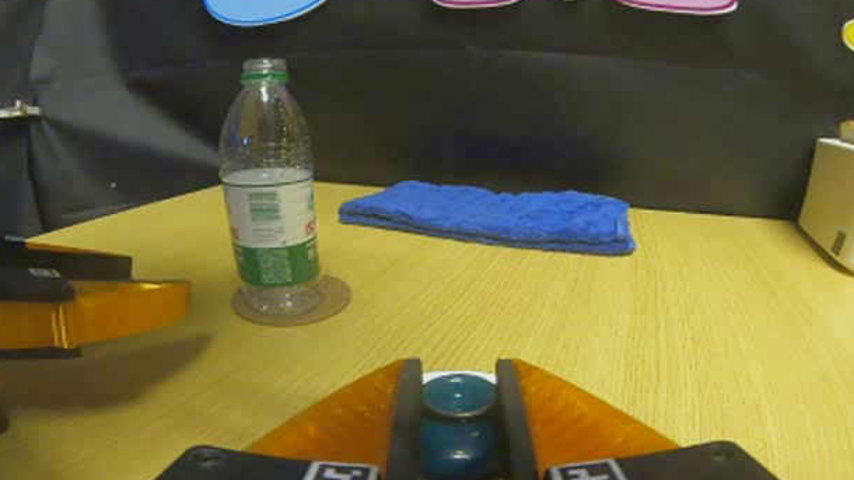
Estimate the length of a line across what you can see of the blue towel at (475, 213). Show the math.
Actual size ~ 32.1 cm
Edge pixels: (344, 204), (629, 225)
Size in pixels = sqrt((629 - 344)**2 + (225 - 204)**2) = 286 px
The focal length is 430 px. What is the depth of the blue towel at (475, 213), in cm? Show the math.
Depth = focal length * actual size / size in pixels = 430 * 32.1 / 286 = 48.3 cm
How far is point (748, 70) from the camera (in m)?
0.385
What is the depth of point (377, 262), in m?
0.395
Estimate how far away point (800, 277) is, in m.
0.326
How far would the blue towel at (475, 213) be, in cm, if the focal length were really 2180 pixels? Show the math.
Depth = focal length * actual size / size in pixels = 2180 * 32.1 / 286 = 244.7 cm
